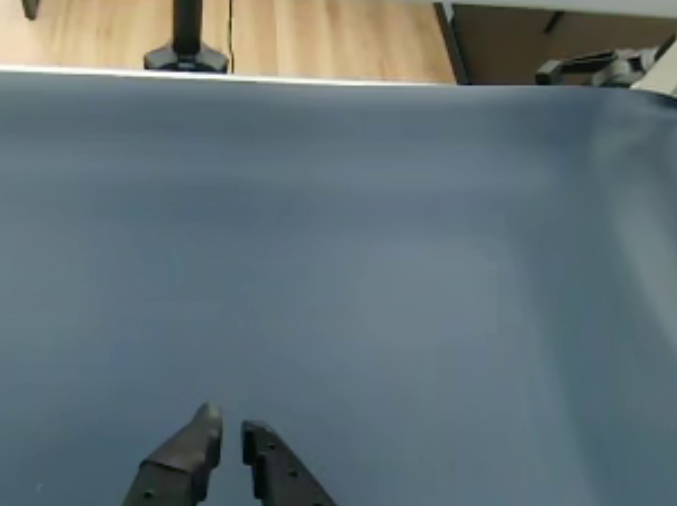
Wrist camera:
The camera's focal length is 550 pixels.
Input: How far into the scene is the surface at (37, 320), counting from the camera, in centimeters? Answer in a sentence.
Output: In camera coordinates, the surface at (37, 320) has a depth of 23.9 cm.
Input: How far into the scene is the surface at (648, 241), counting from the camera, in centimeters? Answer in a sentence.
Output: In camera coordinates, the surface at (648, 241) has a depth of 35.8 cm.
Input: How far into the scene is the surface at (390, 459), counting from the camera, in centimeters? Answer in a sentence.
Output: In camera coordinates, the surface at (390, 459) has a depth of 25.2 cm.
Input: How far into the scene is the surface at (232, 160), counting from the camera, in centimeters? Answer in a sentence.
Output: In camera coordinates, the surface at (232, 160) has a depth of 31.7 cm.
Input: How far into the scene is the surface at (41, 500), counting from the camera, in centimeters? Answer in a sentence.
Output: In camera coordinates, the surface at (41, 500) has a depth of 20.0 cm.
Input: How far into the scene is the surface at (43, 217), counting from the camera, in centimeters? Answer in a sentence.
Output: In camera coordinates, the surface at (43, 217) has a depth of 26.9 cm.
